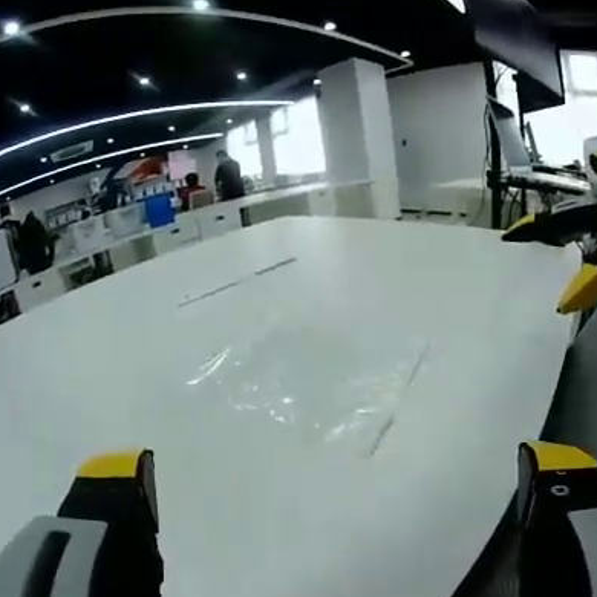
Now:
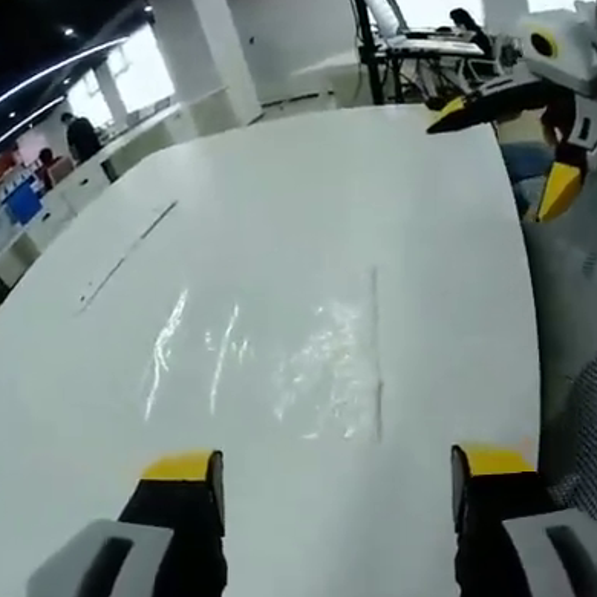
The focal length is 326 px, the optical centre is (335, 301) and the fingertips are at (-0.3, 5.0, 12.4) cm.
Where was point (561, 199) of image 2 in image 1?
[583, 293]
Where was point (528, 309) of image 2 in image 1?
[543, 401]
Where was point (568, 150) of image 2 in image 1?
out of view
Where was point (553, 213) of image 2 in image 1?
[574, 304]
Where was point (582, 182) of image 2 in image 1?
out of view
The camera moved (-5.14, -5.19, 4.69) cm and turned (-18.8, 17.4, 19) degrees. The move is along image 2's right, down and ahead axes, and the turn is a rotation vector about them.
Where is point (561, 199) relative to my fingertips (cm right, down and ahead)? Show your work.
In image 1: (583, 293)
Lens distortion: large, but it mostly cancels out here
With the camera's turn undone = (583, 293) rotated by (18.8, -17.4, -19) degrees = (438, 131)
Shift in x = 438 - 561 = -123 px
Pixels from centre = 438 - 335 = 103 px
Depth = (focal length * move right - pixels from centre * move ahead) / shift = (326 * (-5.14) - 103 * 4.69) / (-123) = (-1675.64 - 483.07) / (-123) = -2158.71 / (-123) = 17.6 cm
Right of the camera ≈ 15.4 cm
Down from the camera ≈ -7.0 cm
From the fingertips = (right, down, depth) - fingertips = (15.4, -7.0, 17.6) - (-0.3, 5.0, 12.4) = (15.7, -12.0, 5.2) cm
Between the fingers? no
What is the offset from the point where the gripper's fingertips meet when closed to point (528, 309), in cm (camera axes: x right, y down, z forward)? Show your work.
In image 1: (543, 401)
Lens distortion: too large to triangulate
Estimated depth ≈ 24.2 cm
Right of the camera ≈ 16.4 cm
Down from the camera ≈ 0.7 cm
From the fingertips = (right, down, depth) - fingertips = (16.4, 0.7, 24.2) - (-0.3, 5.0, 12.4) = (16.7, -4.3, 11.8) cm
Between the fingers? no
